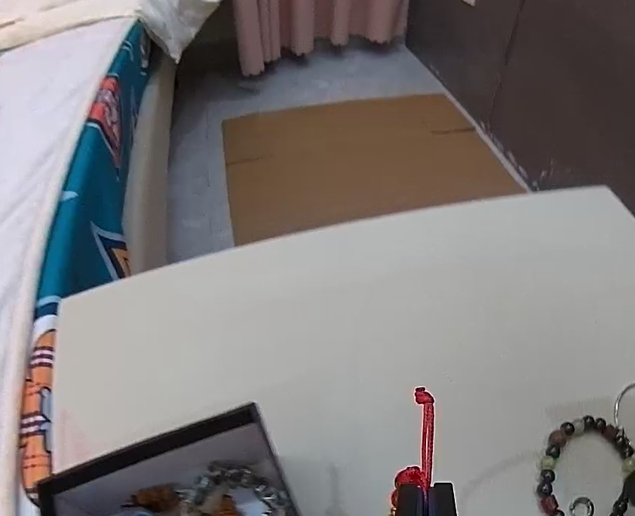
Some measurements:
How far away from the viewer does the box seen at (x=64, y=494) sit?
=> The distance between the camera and the box seen at (x=64, y=494) comes out to 15.8 centimetres.
closer one? point (x=64, y=509) / point (x=475, y=42)
=> Between point (x=64, y=509) and point (x=475, y=42), the lens is nearest to point (x=64, y=509).
How much distance separates the camera from point (x=317, y=304)?
=> Point (x=317, y=304) appears at a camera distance of 27.5 centimetres.
How far away does point (x=534, y=210) sit from the point where this was shot?
=> From the viewpoint of this photo, point (x=534, y=210) is 32.7 centimetres away.
What is the depth separation between point (x=609, y=210) and point (x=447, y=79), the farther of the two?
=> The camera's distance to point (x=447, y=79) is greater than its distance to point (x=609, y=210) by 107.7 centimetres.
Give me the depth of point (x=201, y=390).
=> From the viewpoint of this photo, point (x=201, y=390) is 24.1 centimetres away.
Estimate the true distance between the box seen at (x=64, y=494) and point (x=317, y=304).
=> From the box seen at (x=64, y=494) to point (x=317, y=304) it is 17.4 centimetres.
